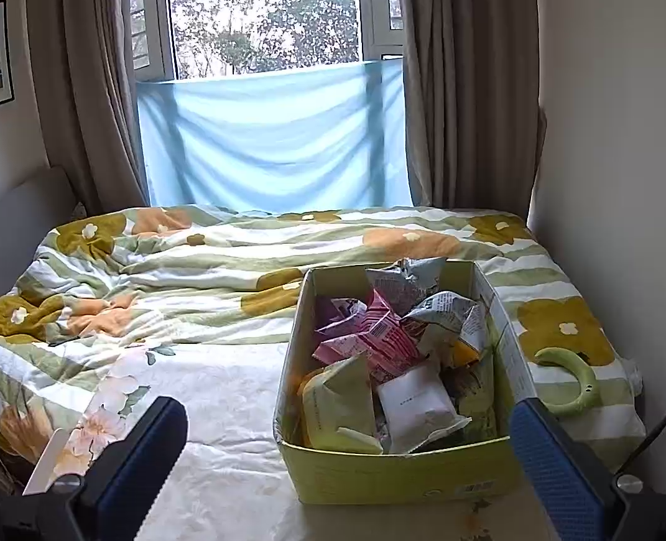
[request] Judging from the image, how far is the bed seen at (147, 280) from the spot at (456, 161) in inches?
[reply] The distance is about 50.6 in.
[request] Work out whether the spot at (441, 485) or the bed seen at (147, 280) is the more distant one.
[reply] The bed seen at (147, 280) lies farther out.
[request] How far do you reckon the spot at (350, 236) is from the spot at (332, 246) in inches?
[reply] They're about 2.9 in apart.
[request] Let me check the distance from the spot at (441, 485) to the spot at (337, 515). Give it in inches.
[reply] Approximately 4.7 in.
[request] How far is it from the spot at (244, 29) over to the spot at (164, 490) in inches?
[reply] Roughly 66.8 in in a straight line.
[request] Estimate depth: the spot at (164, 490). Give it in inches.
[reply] Estimated at 15.0 in.
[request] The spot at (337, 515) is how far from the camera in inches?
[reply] The camera is 13.8 in from the spot at (337, 515).
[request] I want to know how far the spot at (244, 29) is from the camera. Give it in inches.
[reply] It's 55.5 in away.
